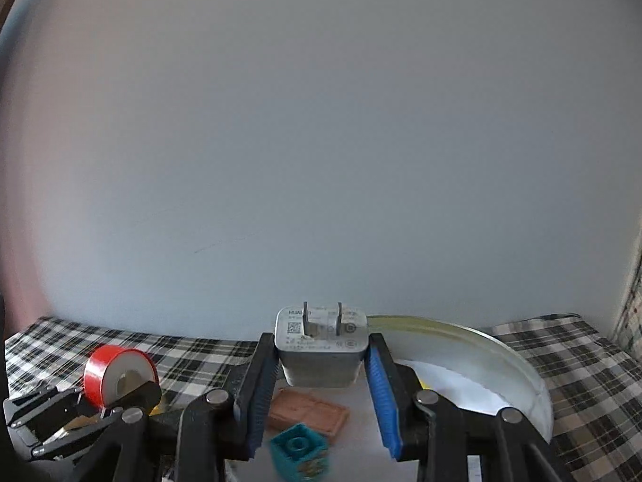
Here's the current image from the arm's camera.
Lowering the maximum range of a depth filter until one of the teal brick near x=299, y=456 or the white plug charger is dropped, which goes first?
the teal brick
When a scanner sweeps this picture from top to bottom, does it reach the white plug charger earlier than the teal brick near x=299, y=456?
yes
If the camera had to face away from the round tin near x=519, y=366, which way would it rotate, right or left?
left
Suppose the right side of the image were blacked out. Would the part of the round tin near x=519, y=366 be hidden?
yes
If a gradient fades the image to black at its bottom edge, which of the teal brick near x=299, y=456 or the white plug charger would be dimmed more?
the teal brick
